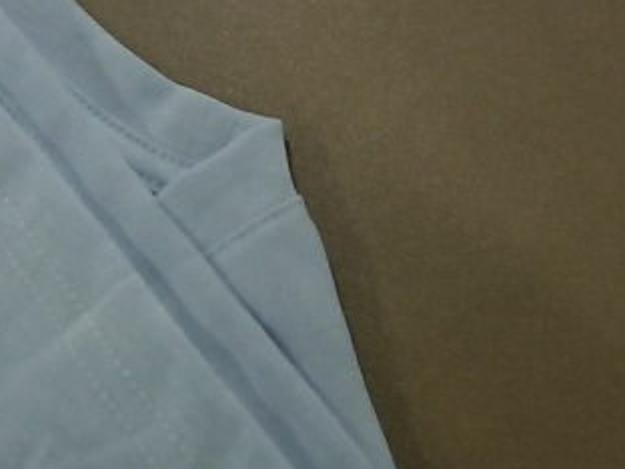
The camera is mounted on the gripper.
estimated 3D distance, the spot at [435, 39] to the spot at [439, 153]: 2.7 cm
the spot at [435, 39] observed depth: 20.0 cm
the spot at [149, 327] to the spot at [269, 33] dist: 7.2 cm
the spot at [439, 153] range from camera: 19.0 cm
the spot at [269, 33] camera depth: 20.8 cm
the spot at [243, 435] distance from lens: 17.4 cm
